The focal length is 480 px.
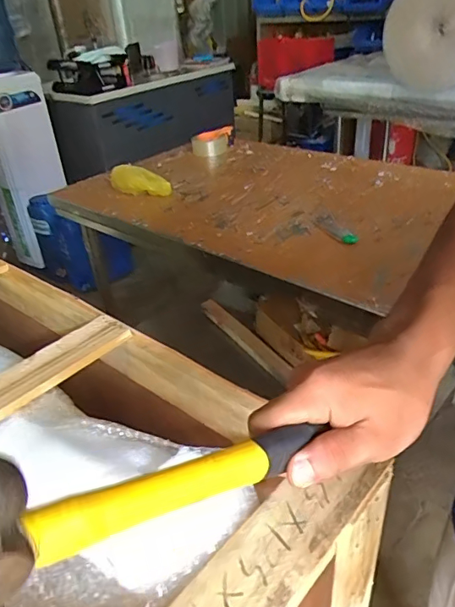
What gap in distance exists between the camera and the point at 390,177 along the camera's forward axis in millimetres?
1344

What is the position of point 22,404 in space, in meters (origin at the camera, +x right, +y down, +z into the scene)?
(-0.229, 0.113, 0.537)

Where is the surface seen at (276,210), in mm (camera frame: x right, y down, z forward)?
(126, -239, 1240)

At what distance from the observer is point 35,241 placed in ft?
7.878

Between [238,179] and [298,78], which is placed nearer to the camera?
[238,179]

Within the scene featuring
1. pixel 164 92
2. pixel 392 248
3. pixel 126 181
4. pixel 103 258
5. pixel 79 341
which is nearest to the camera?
pixel 79 341

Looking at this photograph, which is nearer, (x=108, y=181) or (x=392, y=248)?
(x=392, y=248)

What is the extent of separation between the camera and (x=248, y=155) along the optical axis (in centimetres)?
163.3

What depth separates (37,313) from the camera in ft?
2.633

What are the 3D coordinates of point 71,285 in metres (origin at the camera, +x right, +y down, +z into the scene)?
(-0.798, -0.093, 2.456)

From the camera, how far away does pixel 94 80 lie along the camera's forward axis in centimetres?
210.0

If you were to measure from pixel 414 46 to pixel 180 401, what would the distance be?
5.589ft

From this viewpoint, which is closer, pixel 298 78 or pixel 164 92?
pixel 298 78

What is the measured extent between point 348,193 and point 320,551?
42.61 inches

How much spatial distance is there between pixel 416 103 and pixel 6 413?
2044mm

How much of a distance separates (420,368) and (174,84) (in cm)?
255.0

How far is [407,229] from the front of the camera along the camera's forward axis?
3.554ft

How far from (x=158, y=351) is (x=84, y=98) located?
1.957 meters

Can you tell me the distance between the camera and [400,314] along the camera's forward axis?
35.1cm

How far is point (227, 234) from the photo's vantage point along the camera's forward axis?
1.139 meters

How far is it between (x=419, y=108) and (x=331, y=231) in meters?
1.247

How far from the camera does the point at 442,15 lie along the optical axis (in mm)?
1657

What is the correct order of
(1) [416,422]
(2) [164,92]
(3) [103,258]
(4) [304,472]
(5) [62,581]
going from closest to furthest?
(4) [304,472] < (1) [416,422] < (5) [62,581] < (3) [103,258] < (2) [164,92]
